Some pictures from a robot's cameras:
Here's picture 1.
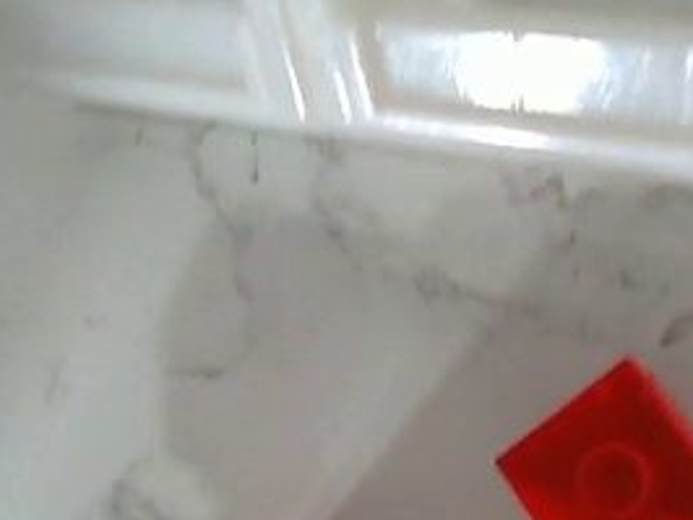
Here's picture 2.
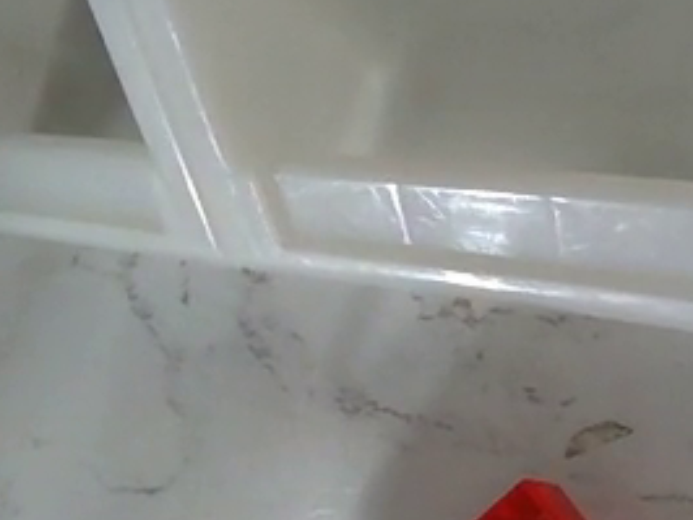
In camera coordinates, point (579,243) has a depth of 17 cm.
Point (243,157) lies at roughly 21 cm from the camera.
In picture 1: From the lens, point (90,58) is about 25 cm away.
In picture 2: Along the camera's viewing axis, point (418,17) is 25 cm out.
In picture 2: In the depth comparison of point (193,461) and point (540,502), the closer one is point (540,502).
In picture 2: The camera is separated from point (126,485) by 26 cm.
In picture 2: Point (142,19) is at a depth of 20 cm.
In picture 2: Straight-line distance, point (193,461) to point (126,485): 2 cm.
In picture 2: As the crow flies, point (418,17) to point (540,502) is 12 cm.
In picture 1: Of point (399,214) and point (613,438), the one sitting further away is point (399,214).
